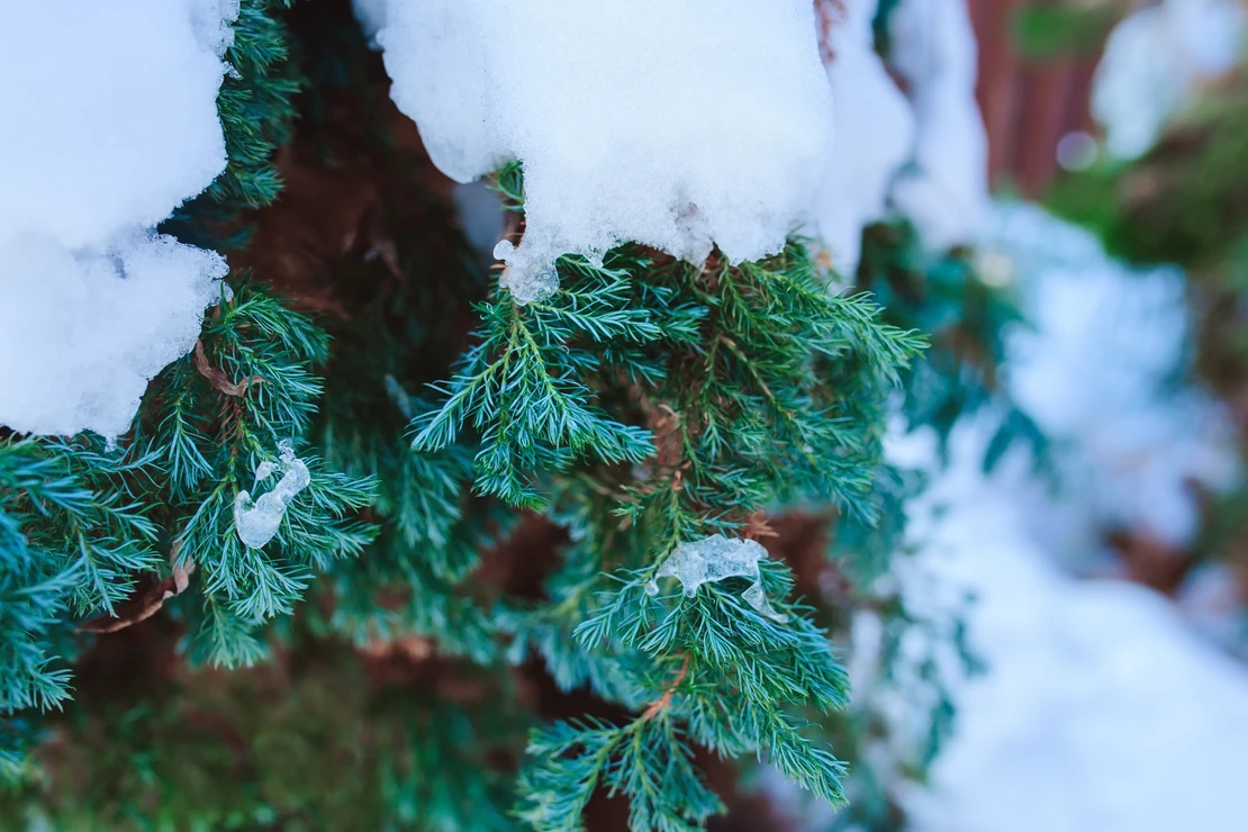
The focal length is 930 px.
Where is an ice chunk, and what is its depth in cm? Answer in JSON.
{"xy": [717, 569], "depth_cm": 20.7}
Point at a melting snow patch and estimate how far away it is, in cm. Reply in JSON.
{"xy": [272, 502], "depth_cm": 19.5}
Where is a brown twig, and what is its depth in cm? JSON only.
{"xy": [147, 599], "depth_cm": 23.0}
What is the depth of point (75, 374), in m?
0.191
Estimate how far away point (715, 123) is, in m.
0.203
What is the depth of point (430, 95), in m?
0.227
